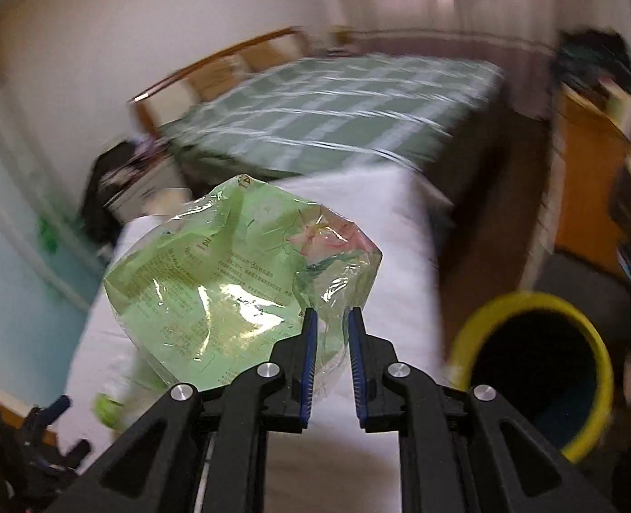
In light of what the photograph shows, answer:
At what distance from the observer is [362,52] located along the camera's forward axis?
259.1cm

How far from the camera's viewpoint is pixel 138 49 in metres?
1.469

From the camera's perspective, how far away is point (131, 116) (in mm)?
1733

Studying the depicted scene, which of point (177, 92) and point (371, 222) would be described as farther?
point (177, 92)

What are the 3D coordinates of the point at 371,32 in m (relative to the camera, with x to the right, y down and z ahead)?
(0.589, -2.529, 2.338)

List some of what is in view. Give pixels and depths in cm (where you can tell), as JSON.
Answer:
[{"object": "yellow-rimmed bin", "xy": [533, 373], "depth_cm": 29.6}, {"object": "crumpled green plastic wrapper", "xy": [225, 278], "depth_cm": 14.4}, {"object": "wooden cabinet", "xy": [587, 188]}]

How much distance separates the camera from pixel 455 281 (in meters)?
1.153

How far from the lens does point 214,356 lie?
0.122 m

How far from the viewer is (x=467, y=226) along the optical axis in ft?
4.334

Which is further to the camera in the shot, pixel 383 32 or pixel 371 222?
pixel 383 32

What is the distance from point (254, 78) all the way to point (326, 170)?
1824mm

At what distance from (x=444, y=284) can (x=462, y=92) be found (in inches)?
36.50

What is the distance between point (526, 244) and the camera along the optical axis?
1.127m

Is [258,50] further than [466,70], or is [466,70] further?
[258,50]

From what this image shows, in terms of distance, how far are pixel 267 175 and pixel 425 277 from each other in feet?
2.807

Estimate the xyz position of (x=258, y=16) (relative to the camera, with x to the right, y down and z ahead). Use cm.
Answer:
(-62.2, -241.8, 199.8)

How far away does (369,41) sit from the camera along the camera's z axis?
243.4 cm

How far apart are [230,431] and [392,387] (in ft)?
0.145
